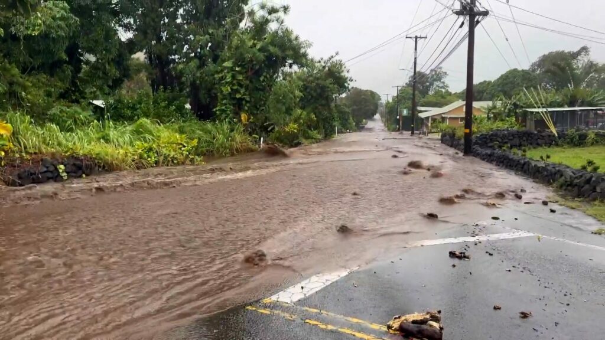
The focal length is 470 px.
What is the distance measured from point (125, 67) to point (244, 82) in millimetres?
6510

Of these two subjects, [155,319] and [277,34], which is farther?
[277,34]

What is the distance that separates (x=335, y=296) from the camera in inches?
192

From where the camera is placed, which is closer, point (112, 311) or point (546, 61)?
point (112, 311)

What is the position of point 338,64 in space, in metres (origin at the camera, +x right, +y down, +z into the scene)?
(2.67, -7.88, 35.28)

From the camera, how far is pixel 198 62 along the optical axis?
23.1 meters

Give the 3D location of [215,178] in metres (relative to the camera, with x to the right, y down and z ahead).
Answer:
(-2.44, 0.24, 13.20)

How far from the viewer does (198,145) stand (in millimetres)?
18094

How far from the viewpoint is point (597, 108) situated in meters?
26.3

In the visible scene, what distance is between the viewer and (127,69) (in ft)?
77.4

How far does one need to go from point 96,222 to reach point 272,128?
15243 mm

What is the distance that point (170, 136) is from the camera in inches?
627

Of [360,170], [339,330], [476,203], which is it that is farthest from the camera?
[360,170]

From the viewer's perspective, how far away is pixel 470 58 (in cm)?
2062

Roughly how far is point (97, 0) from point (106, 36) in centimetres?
146

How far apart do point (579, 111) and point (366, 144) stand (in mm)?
12235

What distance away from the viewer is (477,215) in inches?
351

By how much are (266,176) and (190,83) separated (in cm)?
1256

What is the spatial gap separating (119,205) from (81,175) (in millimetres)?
3939

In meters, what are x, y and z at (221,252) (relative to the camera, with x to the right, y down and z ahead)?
(-1.11, 1.13, 6.45)

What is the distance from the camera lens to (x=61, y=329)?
13.4 ft

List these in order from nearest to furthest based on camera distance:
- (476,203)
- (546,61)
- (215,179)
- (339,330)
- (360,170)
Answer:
(339,330)
(476,203)
(215,179)
(360,170)
(546,61)

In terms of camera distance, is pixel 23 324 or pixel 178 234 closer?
pixel 23 324
